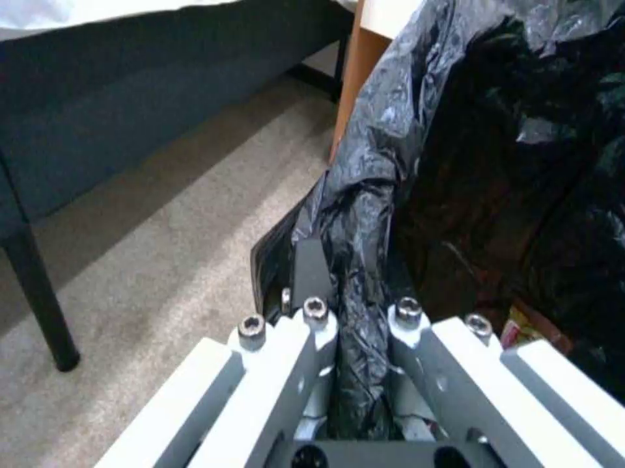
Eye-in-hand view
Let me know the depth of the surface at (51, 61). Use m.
0.289 m
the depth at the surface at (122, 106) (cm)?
37.1 cm
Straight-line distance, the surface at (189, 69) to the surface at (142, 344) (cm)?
30.9 cm
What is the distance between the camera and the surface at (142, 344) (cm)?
46.8 cm
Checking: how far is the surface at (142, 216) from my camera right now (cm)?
63.0 cm
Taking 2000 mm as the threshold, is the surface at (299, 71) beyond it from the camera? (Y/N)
N
